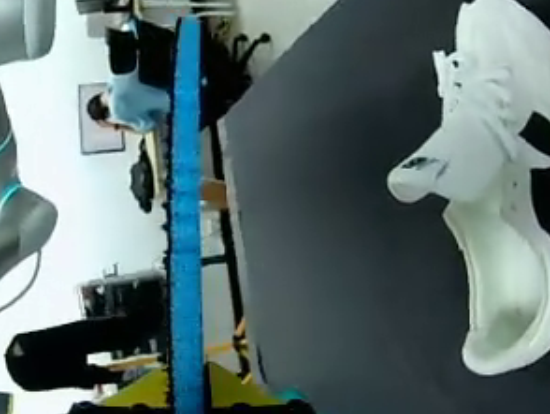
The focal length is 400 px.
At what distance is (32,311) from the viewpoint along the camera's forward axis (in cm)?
271.6

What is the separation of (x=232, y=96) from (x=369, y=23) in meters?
2.15

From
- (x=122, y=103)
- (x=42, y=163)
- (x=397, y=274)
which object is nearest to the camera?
(x=397, y=274)

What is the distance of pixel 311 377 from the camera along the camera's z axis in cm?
73.3

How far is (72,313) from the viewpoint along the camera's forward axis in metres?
2.84

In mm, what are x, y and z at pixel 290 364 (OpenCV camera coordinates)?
(45, 342, 822)

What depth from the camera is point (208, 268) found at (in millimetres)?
3408

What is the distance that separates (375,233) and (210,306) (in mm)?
3047

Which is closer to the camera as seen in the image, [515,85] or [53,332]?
[515,85]

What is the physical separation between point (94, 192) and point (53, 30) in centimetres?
291.3

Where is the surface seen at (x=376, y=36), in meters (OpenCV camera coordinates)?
(0.136, -0.211, 0.456)

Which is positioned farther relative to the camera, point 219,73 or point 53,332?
point 219,73

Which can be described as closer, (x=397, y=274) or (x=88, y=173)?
(x=397, y=274)

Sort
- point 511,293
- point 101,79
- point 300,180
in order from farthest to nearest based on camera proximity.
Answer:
1. point 101,79
2. point 300,180
3. point 511,293

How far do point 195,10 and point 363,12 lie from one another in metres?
3.14

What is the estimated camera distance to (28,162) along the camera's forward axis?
276.6 centimetres

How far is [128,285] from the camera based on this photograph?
2.69 metres

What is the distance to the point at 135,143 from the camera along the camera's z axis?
3053 mm

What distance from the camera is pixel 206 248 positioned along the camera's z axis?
11.318 feet

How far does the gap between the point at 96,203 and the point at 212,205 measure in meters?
1.00

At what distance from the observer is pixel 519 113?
0.23 meters

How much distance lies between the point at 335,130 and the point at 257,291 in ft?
1.75

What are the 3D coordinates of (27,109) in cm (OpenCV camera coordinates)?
(-204.0, -84.6, 277.1)
